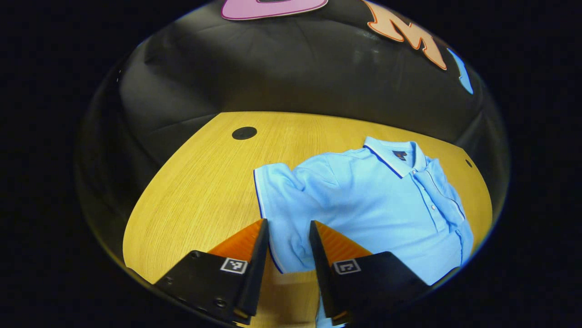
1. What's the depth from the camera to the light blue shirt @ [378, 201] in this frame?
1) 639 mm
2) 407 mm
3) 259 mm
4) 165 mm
4)
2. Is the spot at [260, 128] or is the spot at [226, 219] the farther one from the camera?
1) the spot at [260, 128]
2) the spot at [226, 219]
1)
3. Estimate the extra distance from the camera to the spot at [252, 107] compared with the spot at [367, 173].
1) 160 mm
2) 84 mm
1)
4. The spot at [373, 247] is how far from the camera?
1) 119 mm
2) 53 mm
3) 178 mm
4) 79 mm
1)
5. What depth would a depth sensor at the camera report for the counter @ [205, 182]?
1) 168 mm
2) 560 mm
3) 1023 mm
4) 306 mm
1)
